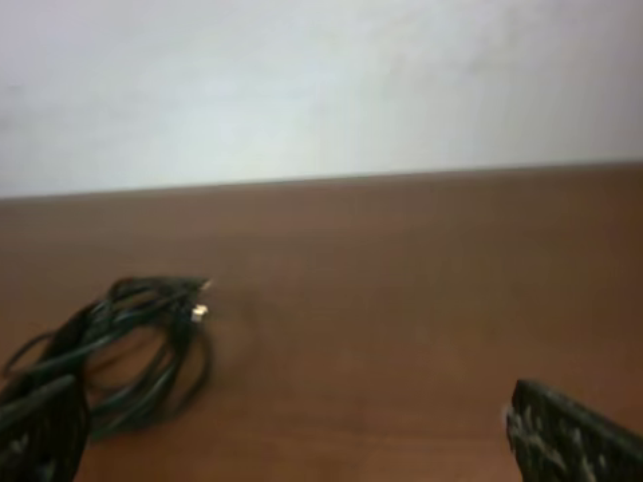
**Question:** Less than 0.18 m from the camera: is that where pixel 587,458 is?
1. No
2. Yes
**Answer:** 2. Yes

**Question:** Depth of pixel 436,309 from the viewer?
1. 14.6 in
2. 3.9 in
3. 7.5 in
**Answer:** 1. 14.6 in

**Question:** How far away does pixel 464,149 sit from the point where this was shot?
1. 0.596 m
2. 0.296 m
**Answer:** 1. 0.596 m

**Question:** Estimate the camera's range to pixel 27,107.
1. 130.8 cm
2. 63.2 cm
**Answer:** 2. 63.2 cm

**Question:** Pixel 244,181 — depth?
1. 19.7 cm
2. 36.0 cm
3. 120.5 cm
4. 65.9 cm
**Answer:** 4. 65.9 cm

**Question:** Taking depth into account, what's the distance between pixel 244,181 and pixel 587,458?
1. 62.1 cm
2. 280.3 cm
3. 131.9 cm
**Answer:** 1. 62.1 cm

